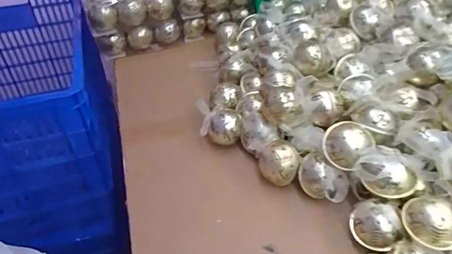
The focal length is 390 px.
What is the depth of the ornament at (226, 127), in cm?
58.8
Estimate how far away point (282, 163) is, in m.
0.507
